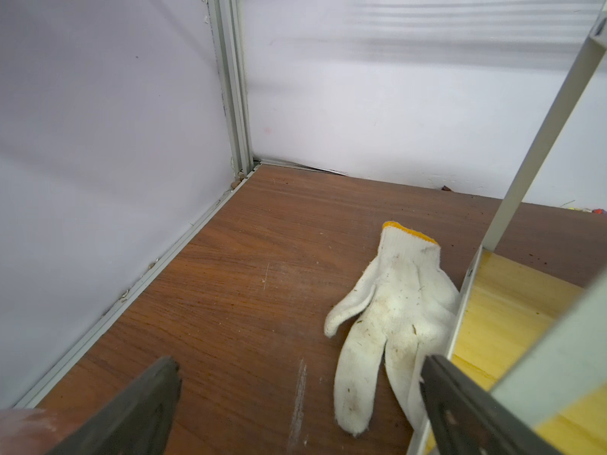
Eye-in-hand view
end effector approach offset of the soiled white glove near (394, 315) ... 3.9 inches.
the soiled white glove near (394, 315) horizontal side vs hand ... Right.
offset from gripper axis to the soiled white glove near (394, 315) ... Right by 3.3 inches / down by 3.0 inches.
